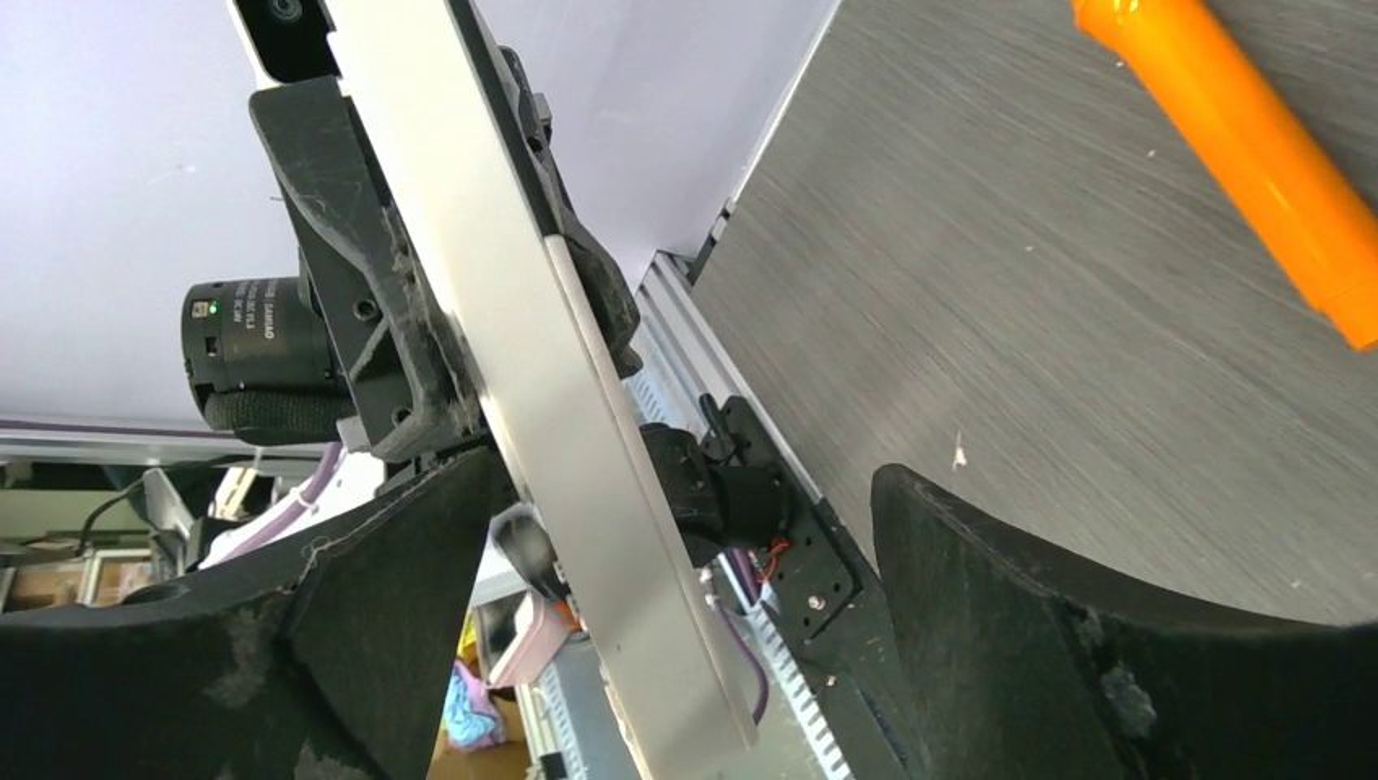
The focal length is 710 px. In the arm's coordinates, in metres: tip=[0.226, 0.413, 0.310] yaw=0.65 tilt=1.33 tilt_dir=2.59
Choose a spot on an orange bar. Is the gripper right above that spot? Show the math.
Orange bar: at (1308, 215)
Going straight down, the gripper lands at: (1222, 524)
Gap right in the image ≈ 0.059 m
Gap up in the image ≈ 0.115 m
Image right, in the arm's axes = (cos(yaw), sin(yaw)) = (cos(0.65), sin(0.65)) = (0.796, 0.605)
Image up, in the arm's axes = (-sin(yaw), cos(yaw)) = (-0.605, 0.796)
Move = gap right × image right + gap up × image up = 0.059 × (0.796, 0.605) + 0.115 × (-0.605, 0.796) = (-0.023, 0.127) m
New position = tip + move = (0.226, 0.413) + (-0.023, 0.127) = (0.203, 0.540) m
Length of the move = √((-0.023)² + 0.127²) = 0.129 m
Lined up (within 0.02 m)? 0.129 ≥ 0.02, so no
